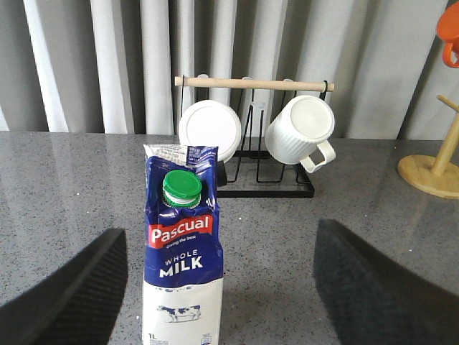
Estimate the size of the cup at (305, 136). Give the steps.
Actual size ≈ 11.3 cm
Opposite edges: (284, 163), (329, 107)
Size in pixels = √((329 − 284)² + (163 − 107)²) = 72 px
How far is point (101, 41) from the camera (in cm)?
61.1
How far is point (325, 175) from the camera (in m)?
0.648
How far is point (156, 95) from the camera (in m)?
0.673
